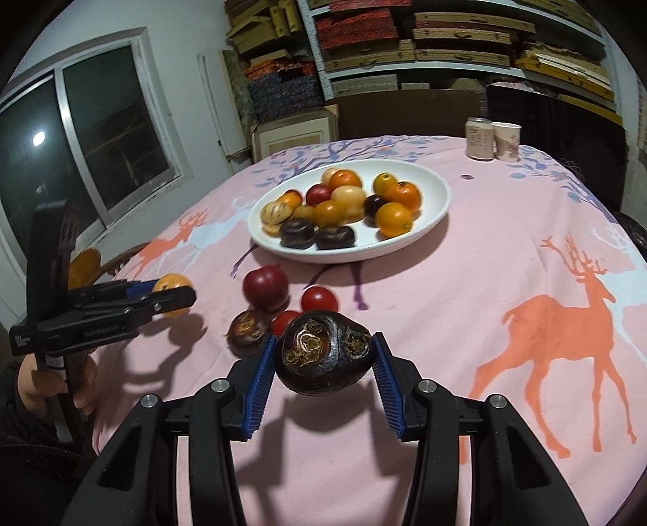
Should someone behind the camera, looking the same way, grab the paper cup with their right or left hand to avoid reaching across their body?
right
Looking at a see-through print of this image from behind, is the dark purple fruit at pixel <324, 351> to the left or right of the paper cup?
right
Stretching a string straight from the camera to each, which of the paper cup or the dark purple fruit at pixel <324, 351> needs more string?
the paper cup
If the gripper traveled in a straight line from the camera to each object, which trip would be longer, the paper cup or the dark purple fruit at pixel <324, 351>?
the paper cup
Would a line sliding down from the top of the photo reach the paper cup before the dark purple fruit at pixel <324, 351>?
yes
